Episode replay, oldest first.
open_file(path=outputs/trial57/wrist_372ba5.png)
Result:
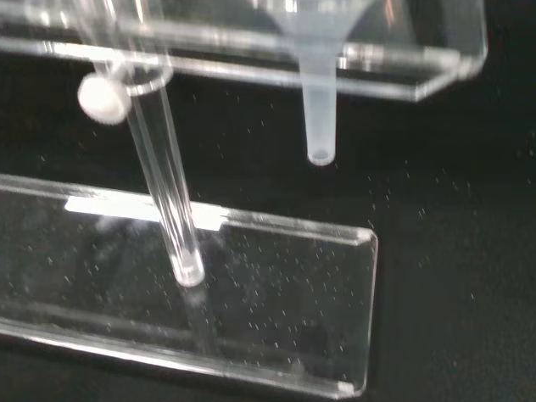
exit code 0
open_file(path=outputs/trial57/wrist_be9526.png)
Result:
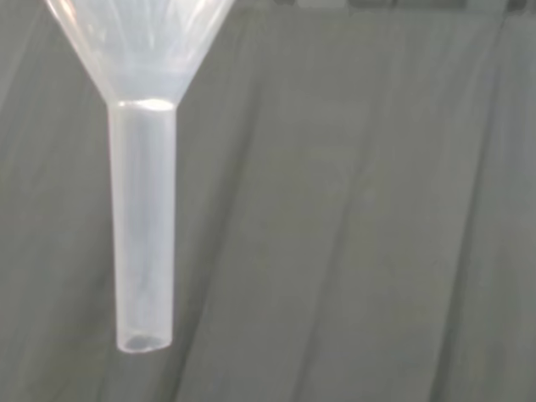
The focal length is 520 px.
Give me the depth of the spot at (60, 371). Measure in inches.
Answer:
39.1
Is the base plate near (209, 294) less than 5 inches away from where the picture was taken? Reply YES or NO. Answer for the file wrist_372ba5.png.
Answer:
NO
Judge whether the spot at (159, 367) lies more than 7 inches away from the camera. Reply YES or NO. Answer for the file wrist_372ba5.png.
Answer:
YES
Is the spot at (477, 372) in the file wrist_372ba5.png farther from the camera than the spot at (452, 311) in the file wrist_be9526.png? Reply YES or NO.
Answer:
NO
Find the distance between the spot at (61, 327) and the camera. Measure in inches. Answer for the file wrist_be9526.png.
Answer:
39.7
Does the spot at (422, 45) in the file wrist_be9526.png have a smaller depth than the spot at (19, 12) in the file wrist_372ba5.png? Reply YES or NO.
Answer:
NO
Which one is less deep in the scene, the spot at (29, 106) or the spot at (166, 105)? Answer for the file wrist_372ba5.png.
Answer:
spot at (166, 105)
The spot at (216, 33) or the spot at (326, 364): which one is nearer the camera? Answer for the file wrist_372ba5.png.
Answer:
spot at (216, 33)
